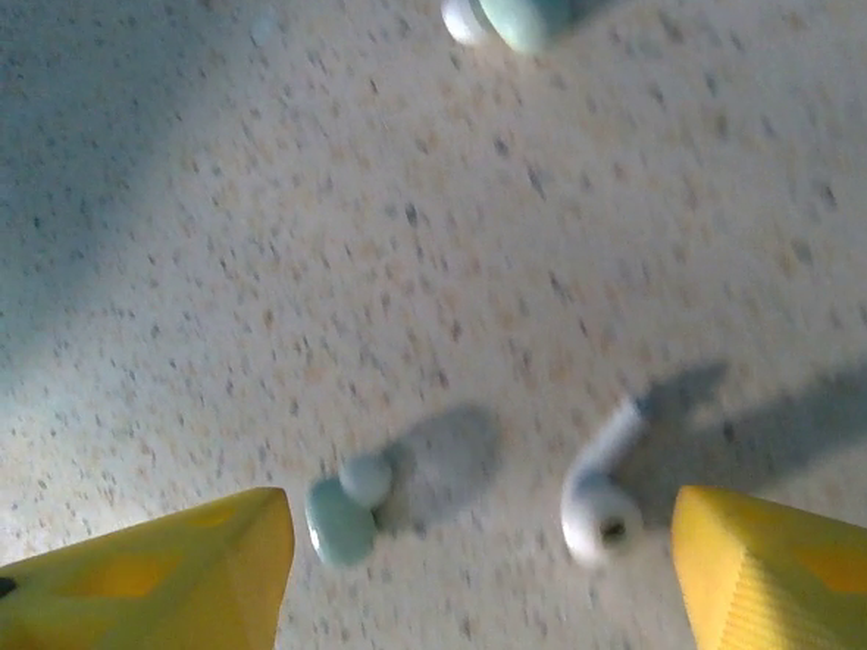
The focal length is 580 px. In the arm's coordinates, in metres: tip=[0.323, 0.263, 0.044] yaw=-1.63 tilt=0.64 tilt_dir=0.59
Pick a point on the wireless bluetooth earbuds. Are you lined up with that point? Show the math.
Wireless bluetooth earbuds: pixel (601, 493)
Where the gripper would land, going straight down: (543, 469)
Error right in the picture ≈ 0.012 m
Error up in the picture ≈ -0.002 m
Picture right, in the arm's axes = (cos(yaw), sin(yaw)) = (cos(-1.63), sin(-1.63)) = (-0.059, -0.998)
Picture up, in the arm's axes = (-sin(yaw), cos(yaw)) = (0.998, -0.059)
Move = error right × picture right + error up × picture up = 0.012 × (-0.059, -0.998) + (-0.002) × (0.998, -0.059) = (-0.003, -0.012) m
New position = tip + move = (0.323, 0.263) + (-0.003, -0.012) = (0.320, 0.251) m
Distance to move = √((-0.003)² + (-0.012)²) = 0.012 m
Lined up (within 0.02 m)? 0.012 < 0.02, so yes
